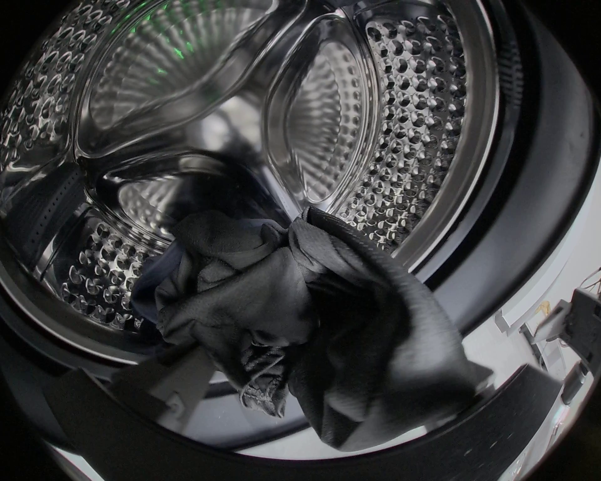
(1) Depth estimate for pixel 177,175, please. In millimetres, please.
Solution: about 190mm
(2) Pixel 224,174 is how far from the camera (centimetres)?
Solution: about 21.5cm
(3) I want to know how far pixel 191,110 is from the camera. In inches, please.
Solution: about 5.3in
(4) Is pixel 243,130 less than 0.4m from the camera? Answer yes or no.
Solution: yes
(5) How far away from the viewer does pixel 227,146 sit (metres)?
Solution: about 0.186m
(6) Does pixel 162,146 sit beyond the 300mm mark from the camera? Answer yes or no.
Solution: no
